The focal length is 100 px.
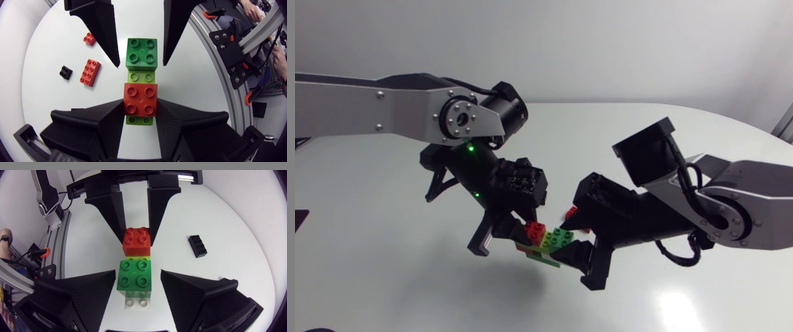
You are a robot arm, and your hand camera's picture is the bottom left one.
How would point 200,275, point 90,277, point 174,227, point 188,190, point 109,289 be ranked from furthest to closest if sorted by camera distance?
point 188,190
point 174,227
point 200,275
point 109,289
point 90,277

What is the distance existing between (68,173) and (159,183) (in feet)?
9.71

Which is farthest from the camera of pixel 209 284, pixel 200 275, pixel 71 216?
pixel 71 216

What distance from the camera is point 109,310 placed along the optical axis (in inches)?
7.16

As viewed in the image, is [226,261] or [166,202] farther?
[226,261]

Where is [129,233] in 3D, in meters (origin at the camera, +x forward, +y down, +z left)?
(0.122, -0.015, 0.012)

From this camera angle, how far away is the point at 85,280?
6.8cm

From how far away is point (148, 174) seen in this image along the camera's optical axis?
0.08 metres

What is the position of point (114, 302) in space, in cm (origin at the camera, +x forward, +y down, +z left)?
(19.3, 12.2, 5.3)

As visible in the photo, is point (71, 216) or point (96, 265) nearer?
point (96, 265)

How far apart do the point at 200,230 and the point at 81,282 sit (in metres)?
0.35

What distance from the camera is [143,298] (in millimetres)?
106

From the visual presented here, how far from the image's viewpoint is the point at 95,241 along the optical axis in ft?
0.93

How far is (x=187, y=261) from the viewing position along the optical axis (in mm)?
242

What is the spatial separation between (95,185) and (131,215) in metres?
0.26

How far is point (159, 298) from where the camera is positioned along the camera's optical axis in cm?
19.6

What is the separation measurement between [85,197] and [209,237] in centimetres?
60.0

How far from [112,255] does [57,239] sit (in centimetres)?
19.7

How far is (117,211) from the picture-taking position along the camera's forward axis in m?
0.10

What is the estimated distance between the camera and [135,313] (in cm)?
17.9

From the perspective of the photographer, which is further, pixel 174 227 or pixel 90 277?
pixel 174 227

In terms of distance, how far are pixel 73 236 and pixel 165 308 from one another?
0.35 metres

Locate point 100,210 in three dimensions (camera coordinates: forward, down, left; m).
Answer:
(0.096, -0.037, 0.041)
